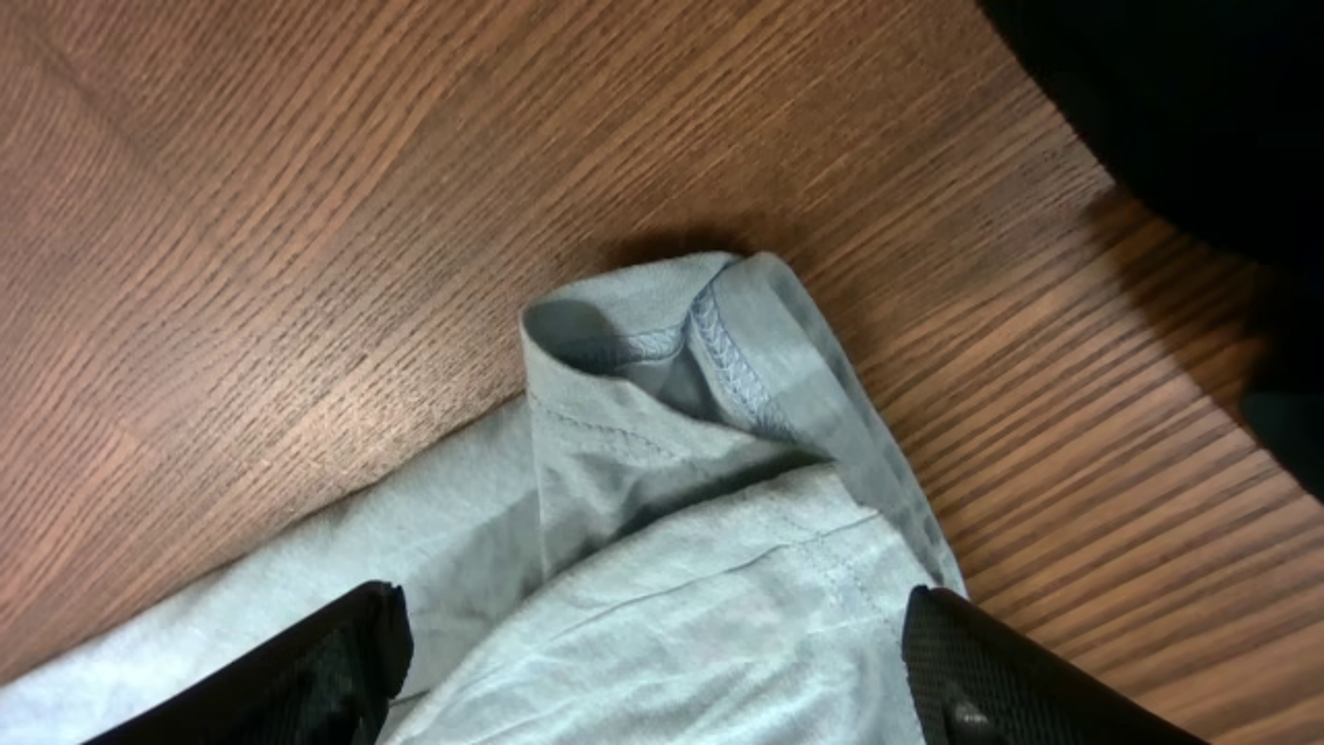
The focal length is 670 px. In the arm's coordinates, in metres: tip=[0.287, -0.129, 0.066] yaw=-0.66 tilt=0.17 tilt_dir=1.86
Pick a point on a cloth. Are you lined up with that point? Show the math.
Cloth: pixel (658, 541)
Where the gripper would land: (697, 427)
Gap right in the picture ≈ -0.010 m
Gap up in the picture ≈ -0.032 m
Picture right, in the arm's axes = (cos(yaw), sin(yaw)) = (cos(-0.66), sin(-0.66)) = (0.790, -0.613)
Picture up, in the arm's axes = (-sin(yaw), cos(yaw)) = (0.613, 0.790)
Move = gap right * picture right + gap up * picture up = -0.010 * (0.790, -0.613) + (-0.032) * (0.613, 0.790) = (-0.028, -0.019) m
Target = tip + move = (0.287, -0.129) + (-0.028, -0.019) = (0.259, -0.148) m
Length of the move = sqrt((-0.028)^2 + (-0.019)^2) = 0.034 m
Lined up (within 0.02 m)? 0.034 >= 0.02, so no
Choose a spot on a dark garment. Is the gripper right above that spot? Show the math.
Dark garment: pixel (1180, 79)
Where the gripper would land: (697, 427)
Gap right in the picture ≈ 0.088 m
Gap up in the picture ≈ 0.076 m
Picture right, in the arm's axes = (cos(yaw), sin(yaw)) = (cos(-0.66), sin(-0.66)) = (0.790, -0.613)
Picture up, in the arm's axes = (-sin(yaw), cos(yaw)) = (0.613, 0.790)
Move = gap right * picture right + gap up * picture up = 0.088 * (0.790, -0.613) + 0.076 * (0.613, 0.790) = (0.116, 0.006) m
Target = tip + move = (0.287, -0.129) + (0.116, 0.006) = (0.403, -0.123) m
Length of the move = sqrt(0.116^2 + 0.006^2) = 0.116 m
Lined up (within 0.02 m)? 0.116 >= 0.02, so no
